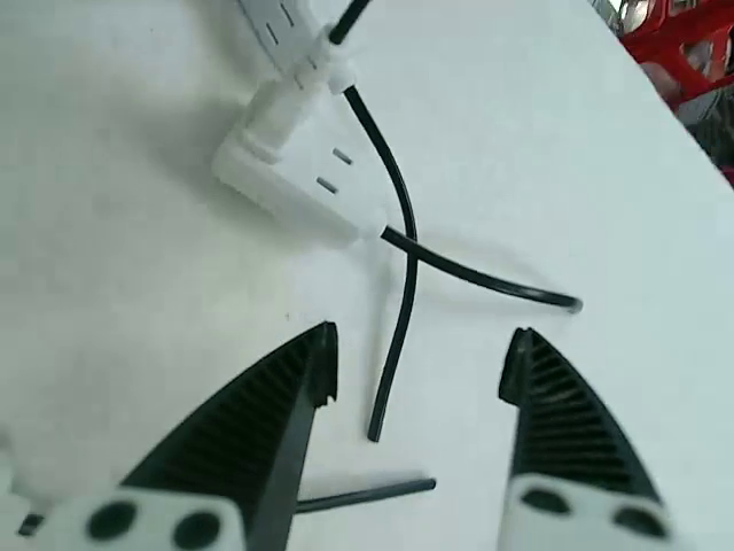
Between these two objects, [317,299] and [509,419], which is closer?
[317,299]

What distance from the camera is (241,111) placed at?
0.546 ft

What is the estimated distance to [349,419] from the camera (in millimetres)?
181

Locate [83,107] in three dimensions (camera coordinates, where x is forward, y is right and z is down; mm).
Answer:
(142, -81, -46)

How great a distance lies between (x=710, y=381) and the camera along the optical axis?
12.40 inches

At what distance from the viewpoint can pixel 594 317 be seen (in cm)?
25.6

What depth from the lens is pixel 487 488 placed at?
0.212 meters

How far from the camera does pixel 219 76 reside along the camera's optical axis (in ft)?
0.536

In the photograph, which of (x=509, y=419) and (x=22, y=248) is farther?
(x=509, y=419)

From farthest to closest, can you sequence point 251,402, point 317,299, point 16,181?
point 317,299 > point 16,181 > point 251,402

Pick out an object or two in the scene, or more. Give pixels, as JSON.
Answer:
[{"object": "white plug", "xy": [293, 93]}]

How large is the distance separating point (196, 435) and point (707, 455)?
320 millimetres

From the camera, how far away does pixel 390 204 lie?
0.201 meters

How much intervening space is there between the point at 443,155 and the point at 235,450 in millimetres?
154

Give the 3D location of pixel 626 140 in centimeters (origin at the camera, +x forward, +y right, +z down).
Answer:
(28.1, 13.4, -7.3)

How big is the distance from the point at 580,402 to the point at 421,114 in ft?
0.464

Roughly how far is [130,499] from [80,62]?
12.3cm

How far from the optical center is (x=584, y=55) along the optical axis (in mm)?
265
